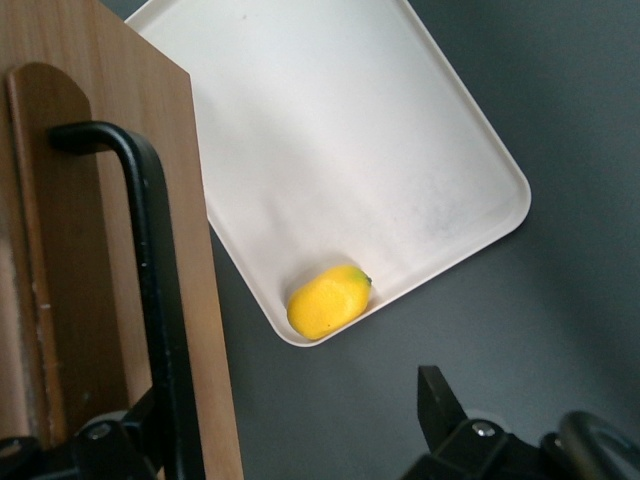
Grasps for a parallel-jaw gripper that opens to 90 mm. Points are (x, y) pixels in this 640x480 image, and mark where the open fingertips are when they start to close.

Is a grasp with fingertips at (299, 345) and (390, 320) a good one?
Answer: No

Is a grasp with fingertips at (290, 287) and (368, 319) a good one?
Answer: Yes

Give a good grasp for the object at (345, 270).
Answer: [[311, 266], [352, 330]]

